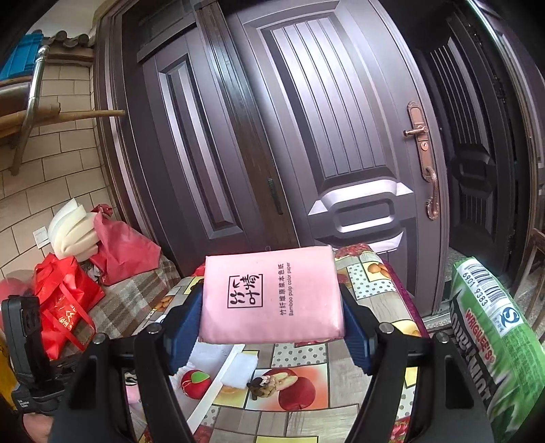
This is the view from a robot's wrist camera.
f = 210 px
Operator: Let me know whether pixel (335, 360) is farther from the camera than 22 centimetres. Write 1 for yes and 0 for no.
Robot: 1
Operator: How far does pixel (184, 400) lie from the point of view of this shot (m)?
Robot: 0.311 metres.
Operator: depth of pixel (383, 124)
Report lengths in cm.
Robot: 72.1 centimetres.
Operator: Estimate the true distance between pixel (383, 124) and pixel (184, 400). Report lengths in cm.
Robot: 113.1 centimetres.
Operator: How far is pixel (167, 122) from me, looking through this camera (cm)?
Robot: 92.5 centimetres.
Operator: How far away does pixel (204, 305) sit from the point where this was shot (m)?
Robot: 0.102 metres.
